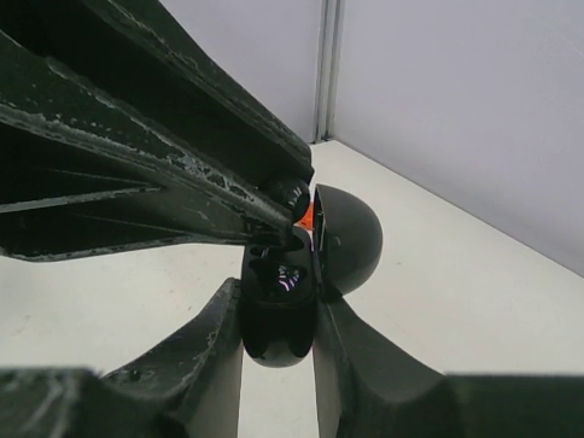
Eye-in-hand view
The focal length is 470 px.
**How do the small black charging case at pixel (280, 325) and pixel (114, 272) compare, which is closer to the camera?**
small black charging case at pixel (280, 325)

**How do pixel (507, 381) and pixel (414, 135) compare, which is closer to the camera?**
pixel (507, 381)

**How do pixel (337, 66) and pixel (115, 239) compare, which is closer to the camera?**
pixel (115, 239)

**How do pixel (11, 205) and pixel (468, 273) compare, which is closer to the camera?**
pixel (11, 205)

